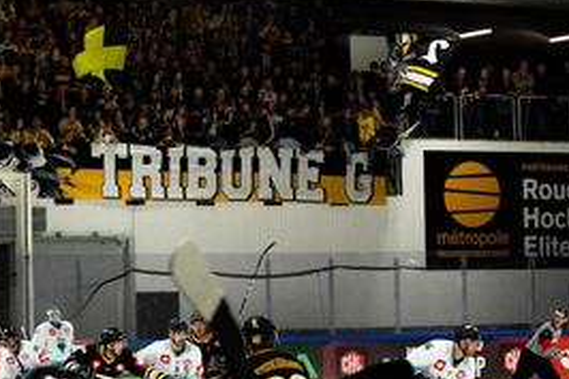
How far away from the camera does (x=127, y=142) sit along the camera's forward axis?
24.2 meters

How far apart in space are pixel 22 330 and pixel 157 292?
2.37 metres

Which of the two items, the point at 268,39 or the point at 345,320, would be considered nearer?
the point at 345,320

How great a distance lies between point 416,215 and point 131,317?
6396 millimetres

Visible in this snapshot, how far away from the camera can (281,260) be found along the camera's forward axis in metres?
22.0

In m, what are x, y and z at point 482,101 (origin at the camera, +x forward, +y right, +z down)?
(27.35, 3.17, -1.41)

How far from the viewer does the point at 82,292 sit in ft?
71.4

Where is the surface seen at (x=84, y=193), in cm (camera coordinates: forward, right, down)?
(2367, -283, 6)

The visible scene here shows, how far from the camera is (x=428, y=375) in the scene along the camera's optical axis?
45.6 ft

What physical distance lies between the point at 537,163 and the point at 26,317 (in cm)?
1040

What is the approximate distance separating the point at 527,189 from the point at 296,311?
7230 millimetres

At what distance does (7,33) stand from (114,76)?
1715mm

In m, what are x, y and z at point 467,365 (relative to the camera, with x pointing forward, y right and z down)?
(14.44, 1.55, 1.49)

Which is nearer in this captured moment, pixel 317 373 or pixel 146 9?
pixel 317 373

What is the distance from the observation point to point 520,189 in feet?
90.4

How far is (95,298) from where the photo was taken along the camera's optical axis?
857 inches

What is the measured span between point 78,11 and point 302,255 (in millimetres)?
6038

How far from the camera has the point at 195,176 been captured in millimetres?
24756

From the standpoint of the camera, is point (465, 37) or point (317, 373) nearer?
point (317, 373)

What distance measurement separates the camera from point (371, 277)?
2250cm

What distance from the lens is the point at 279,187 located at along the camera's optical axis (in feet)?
82.9
